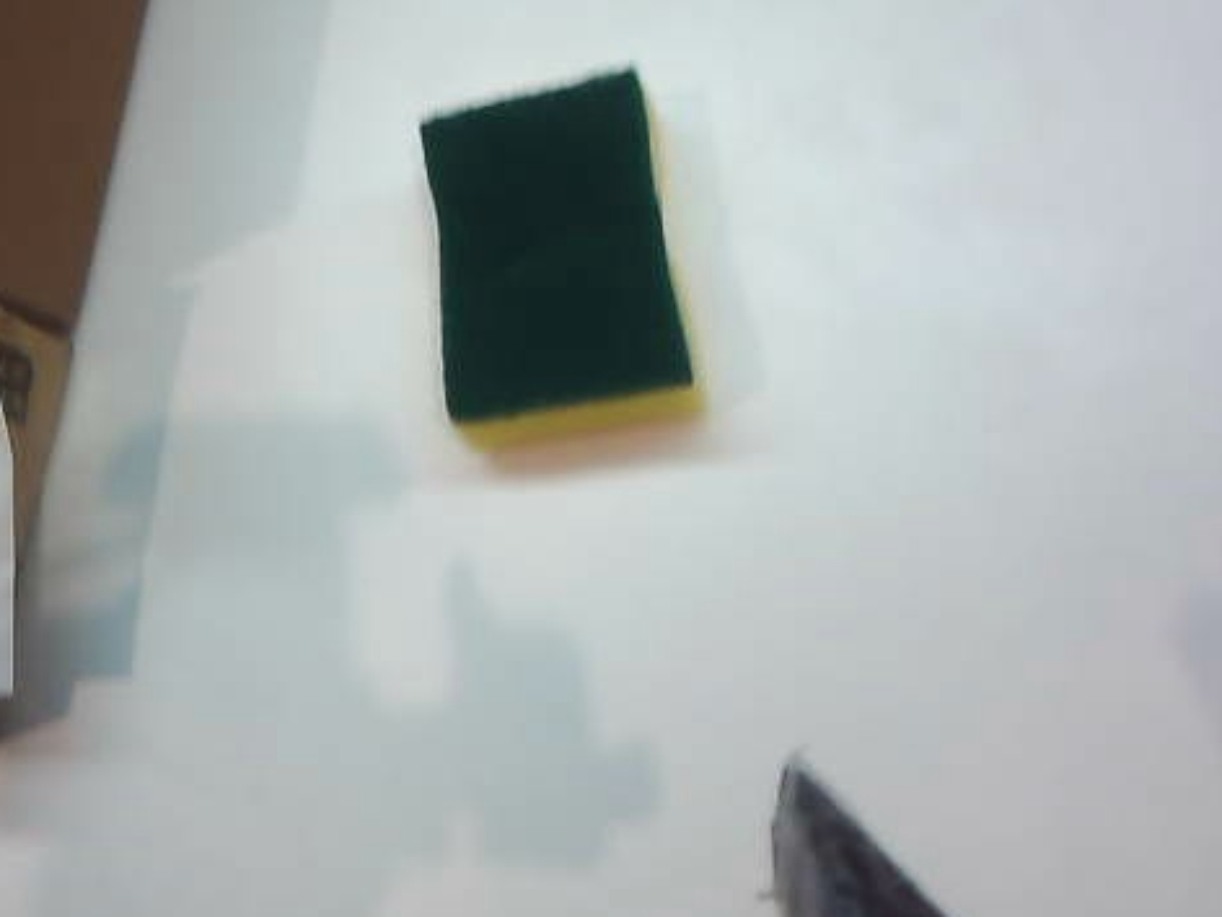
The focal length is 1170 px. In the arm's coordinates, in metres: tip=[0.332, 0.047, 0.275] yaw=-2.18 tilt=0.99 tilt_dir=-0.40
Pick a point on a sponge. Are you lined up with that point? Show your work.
Sponge: at (560, 301)
Spot straight below the gripper: (715, 821)
Error right in the image ≈ -0.029 m
Error up in the image ≈ 0.134 m
Image right, in the arm's axes = (cos(yaw), sin(yaw)) = (cos(-2.18), sin(-2.18)) = (-0.572, -0.820)
Image up, in the arm's axes = (-sin(yaw), cos(yaw)) = (0.820, -0.572)
Move = error right × image right + error up × image up = -0.029 × (-0.572, -0.820) + 0.134 × (0.820, -0.572) = (0.126, -0.053) m
Goal = tip + move = (0.332, 0.047) + (0.126, -0.053) = (0.458, -0.006) m
Distance to move = √(0.126² + (-0.053)²) = 0.137 m
Lined up (within 0.02 m)? 0.137 ≥ 0.02, so no
